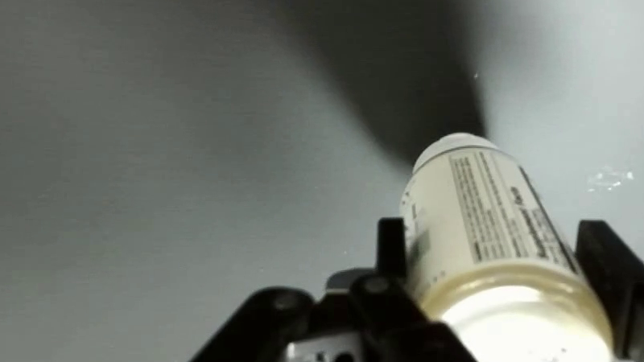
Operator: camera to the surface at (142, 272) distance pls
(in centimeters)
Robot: Looking through the camera, the surface at (142, 272) is about 30.6 centimeters away.
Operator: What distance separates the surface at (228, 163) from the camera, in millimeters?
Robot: The surface at (228, 163) sits 275 millimeters from the camera.
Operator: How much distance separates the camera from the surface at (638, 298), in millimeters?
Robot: Along the camera's viewing axis, the surface at (638, 298) is 123 millimeters out.
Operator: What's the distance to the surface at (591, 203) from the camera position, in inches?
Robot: Looking through the camera, the surface at (591, 203) is about 10.2 inches away.
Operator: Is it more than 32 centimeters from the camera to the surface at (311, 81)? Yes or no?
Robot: no
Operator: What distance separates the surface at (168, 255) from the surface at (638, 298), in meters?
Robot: As the crow flies, the surface at (168, 255) to the surface at (638, 298) is 0.229 meters.
